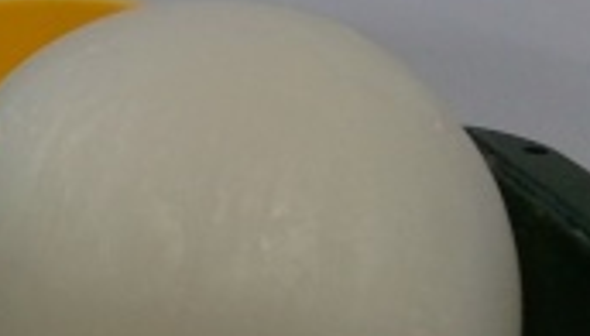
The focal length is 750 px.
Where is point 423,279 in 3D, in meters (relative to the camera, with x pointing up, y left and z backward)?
(-0.010, -0.011, -0.072)

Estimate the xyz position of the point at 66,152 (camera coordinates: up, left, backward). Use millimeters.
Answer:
(1, 21, -67)

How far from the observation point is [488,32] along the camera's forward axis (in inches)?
7.07

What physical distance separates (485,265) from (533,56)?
110mm

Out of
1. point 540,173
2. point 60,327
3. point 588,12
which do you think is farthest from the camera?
point 588,12

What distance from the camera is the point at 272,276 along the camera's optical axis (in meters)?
0.066

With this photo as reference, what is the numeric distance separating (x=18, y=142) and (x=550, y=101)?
135mm

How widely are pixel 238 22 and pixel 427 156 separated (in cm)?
2.3

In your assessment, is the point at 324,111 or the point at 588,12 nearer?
the point at 324,111

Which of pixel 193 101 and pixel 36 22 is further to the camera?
pixel 36 22

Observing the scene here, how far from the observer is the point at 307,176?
70 mm

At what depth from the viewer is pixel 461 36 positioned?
17.9cm

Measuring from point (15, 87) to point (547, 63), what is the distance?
0.135m

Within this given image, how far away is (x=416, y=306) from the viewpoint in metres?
0.071

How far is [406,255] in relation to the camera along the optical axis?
0.235ft

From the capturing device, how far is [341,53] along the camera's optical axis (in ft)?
0.263

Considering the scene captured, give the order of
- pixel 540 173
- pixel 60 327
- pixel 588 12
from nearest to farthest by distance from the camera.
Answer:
pixel 60 327 → pixel 540 173 → pixel 588 12

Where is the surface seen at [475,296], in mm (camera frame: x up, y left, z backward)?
(-12, -16, -77)

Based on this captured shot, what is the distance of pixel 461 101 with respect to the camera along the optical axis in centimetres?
17.4

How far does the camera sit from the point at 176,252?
6.5cm

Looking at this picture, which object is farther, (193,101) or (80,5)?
(80,5)
